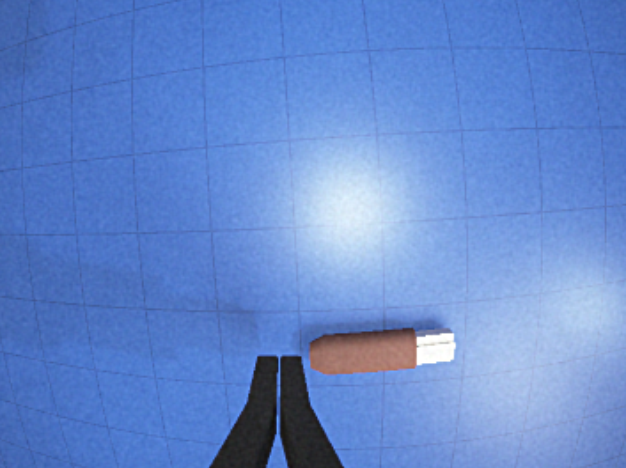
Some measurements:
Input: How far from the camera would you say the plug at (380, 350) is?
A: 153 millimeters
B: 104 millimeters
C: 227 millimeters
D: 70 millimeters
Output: A
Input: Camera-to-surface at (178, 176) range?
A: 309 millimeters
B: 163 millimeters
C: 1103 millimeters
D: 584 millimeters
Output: B
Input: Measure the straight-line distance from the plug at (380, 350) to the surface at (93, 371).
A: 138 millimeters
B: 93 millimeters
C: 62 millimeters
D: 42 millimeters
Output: A
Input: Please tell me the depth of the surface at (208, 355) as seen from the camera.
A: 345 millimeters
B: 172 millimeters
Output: B
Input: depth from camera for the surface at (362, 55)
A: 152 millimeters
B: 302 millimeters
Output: A
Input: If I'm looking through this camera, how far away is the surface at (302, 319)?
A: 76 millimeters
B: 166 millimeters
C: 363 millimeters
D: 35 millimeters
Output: B
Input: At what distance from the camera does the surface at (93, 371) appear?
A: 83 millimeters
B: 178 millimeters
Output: B
